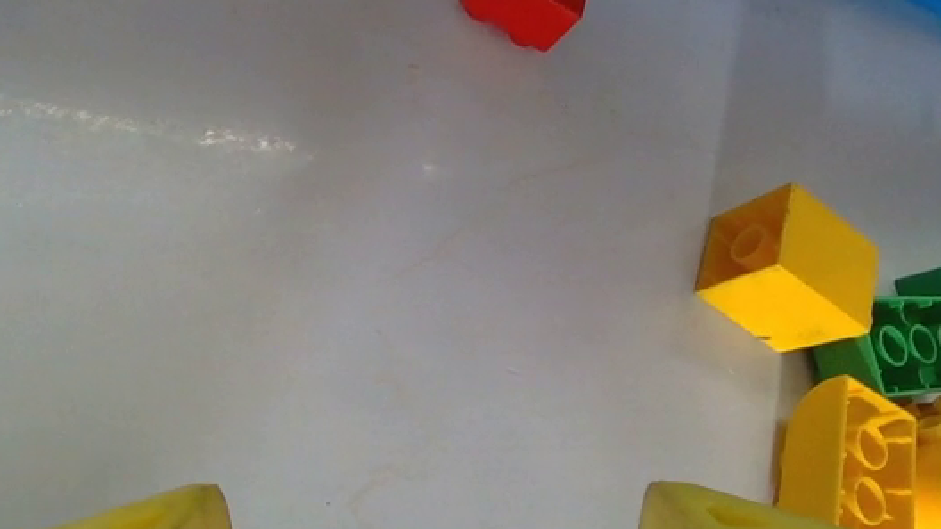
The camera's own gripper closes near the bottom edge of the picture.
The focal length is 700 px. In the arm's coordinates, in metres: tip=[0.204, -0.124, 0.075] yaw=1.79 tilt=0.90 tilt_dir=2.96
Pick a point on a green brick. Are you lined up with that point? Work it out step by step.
Green brick: pixel (924, 348)
Where the gripper would land if lowered straight down: (298, 519)
Gap right in the image ≈ 0.203 m
Gap up in the image ≈ 0.052 m
Image right, in the arm's axes = (cos(yaw), sin(yaw)) = (cos(1.79), sin(1.79)) = (-0.217, 0.976)
Image up, in the arm's axes = (-sin(yaw), cos(yaw)) = (-0.976, -0.217)
Move = gap right × image right + gap up × image up = 0.203 × (-0.217, 0.976) + 0.052 × (-0.976, -0.217) = (-0.095, 0.187) m
Goal = tip + move = (0.204, -0.124) + (-0.095, 0.187) = (0.109, 0.063) m
Length of the move = √((-0.095)² + 0.187²) = 0.210 m
Lined up (within 0.02 m)? 0.210 ≥ 0.02, so no
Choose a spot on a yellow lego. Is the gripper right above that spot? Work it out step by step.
Yellow lego: pixel (788, 269)
Where the gripper would land if lowered straight down: (298, 519)
Gap right in the image ≈ 0.126 m
Gap up in the image ≈ 0.064 m
Image right, in the arm's axes = (cos(yaw), sin(yaw)) = (cos(1.79), sin(1.79)) = (-0.217, 0.976)
Image up, in the arm's axes = (-sin(yaw), cos(yaw)) = (-0.976, -0.217)
Move = gap right × image right + gap up × image up = 0.126 × (-0.217, 0.976) + 0.064 × (-0.976, -0.217) = (-0.090, 0.109) m
Goal = tip + move = (0.204, -0.124) + (-0.090, 0.109) = (0.114, -0.015) m
Length of the move = √((-0.090)² + 0.109²) = 0.141 m
Lined up (within 0.02 m)? 0.141 ≥ 0.02, so no
